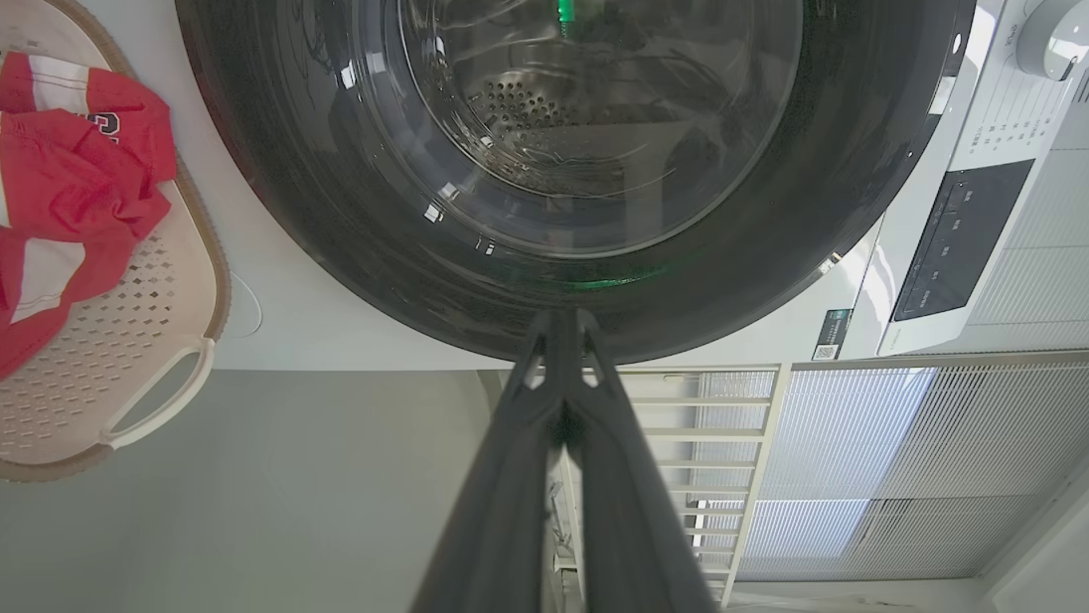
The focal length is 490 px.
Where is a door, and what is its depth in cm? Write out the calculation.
Location: (255, 147)
Edge pixels: (219, 130), (919, 130)
Size in the image = 919 − 219 = 700 px
Real size ≈ 48.1 cm
Distance = focal length × real size / size in the image = 490 × 48.1 / 700 = 33.7 cm
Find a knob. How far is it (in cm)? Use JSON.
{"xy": [1065, 32], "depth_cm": 31.1}
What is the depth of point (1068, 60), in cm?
32.2
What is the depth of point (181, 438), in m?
0.552
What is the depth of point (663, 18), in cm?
34.2
